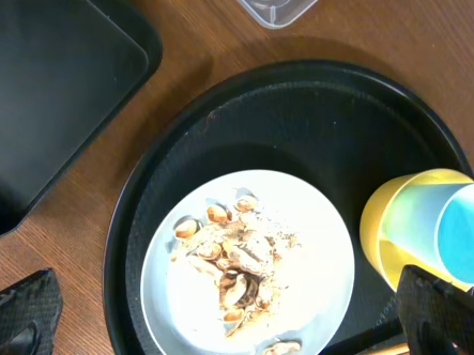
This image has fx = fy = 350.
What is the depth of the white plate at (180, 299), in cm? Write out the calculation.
Actual size ≈ 18.6 cm
Edge pixels: (144, 261), (353, 261)
Size in pixels = 353 - 144 = 209 px
Depth = focal length × actual size / size in pixels = 350 × 18.6 / 209 = 31.1 cm
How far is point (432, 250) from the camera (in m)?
0.256
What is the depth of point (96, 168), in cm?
27.9
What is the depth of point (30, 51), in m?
0.261
